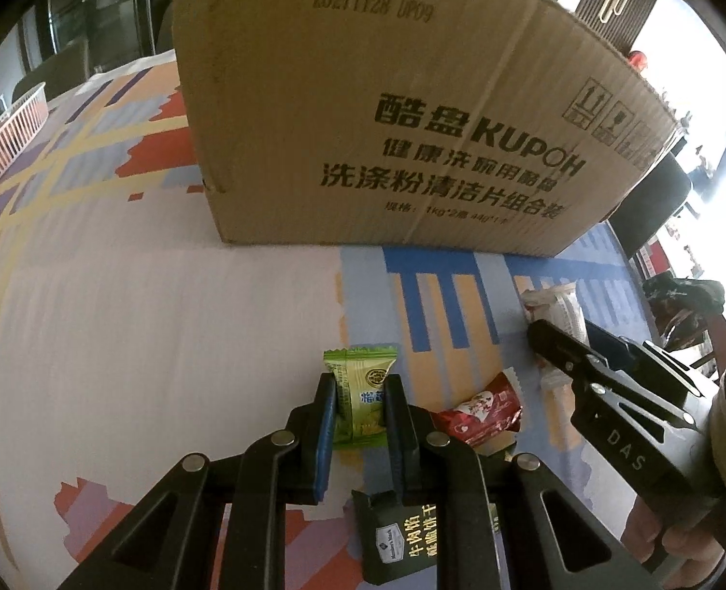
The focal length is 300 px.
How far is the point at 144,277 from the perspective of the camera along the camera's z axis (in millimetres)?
137

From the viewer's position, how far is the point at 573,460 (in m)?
0.13

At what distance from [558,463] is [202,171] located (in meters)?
0.24

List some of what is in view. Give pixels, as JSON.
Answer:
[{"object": "white slatted basket", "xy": [10, 134]}]

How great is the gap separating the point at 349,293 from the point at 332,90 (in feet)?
0.33

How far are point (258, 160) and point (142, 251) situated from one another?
0.346 feet

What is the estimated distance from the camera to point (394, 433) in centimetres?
8.5

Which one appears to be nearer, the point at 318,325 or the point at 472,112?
the point at 472,112

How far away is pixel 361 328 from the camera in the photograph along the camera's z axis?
0.15m

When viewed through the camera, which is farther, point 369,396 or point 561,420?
point 561,420

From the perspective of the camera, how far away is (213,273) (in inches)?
5.75

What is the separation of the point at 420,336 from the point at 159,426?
0.461ft

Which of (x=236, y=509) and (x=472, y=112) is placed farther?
(x=472, y=112)

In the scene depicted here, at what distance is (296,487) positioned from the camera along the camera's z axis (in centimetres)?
6.3

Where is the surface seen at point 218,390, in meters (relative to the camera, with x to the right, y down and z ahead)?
(-0.067, 0.044, 0.121)

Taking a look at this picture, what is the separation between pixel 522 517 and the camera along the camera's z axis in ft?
0.16

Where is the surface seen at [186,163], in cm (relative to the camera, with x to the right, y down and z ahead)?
(-13.3, -10.1, 18.1)

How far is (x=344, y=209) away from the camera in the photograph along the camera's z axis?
0.14 m
